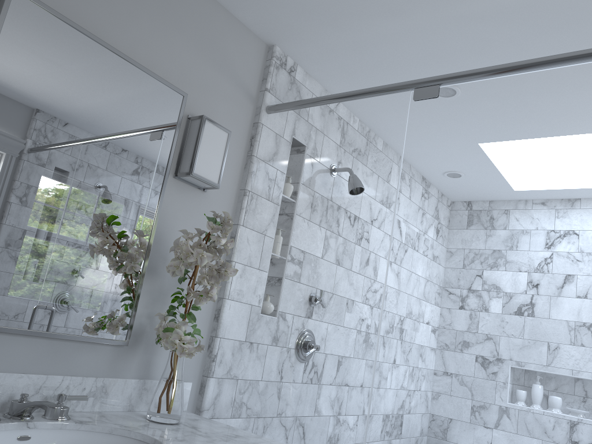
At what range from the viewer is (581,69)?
535cm

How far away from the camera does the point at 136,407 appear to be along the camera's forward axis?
183cm

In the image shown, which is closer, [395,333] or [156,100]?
[156,100]

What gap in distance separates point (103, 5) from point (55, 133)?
50 centimetres

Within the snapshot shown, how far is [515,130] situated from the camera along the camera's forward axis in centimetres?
583

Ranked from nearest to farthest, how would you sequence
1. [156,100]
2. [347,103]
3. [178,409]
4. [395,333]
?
[178,409]
[156,100]
[395,333]
[347,103]

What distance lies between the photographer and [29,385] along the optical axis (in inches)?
60.5

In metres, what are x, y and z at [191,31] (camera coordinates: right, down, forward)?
(-0.42, -0.77, 2.06)

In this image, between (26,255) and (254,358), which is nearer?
(26,255)

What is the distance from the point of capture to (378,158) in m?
6.48

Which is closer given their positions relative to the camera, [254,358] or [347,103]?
[254,358]

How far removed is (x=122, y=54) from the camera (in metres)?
1.78

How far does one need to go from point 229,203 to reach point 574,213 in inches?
203

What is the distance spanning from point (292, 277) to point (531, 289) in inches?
105

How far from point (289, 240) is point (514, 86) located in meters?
3.02

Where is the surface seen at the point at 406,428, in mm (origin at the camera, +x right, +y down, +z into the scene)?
(1090, 2045, 5074)

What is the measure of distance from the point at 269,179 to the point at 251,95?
376 cm

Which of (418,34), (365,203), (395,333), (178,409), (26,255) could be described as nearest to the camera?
(26,255)

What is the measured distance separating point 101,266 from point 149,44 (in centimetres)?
84

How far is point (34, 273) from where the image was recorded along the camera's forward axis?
154 cm

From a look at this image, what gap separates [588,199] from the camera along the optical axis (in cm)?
601

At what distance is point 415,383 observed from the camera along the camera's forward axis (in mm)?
5374

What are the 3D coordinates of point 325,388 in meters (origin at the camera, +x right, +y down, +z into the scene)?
(0.27, 1.54, 4.76)
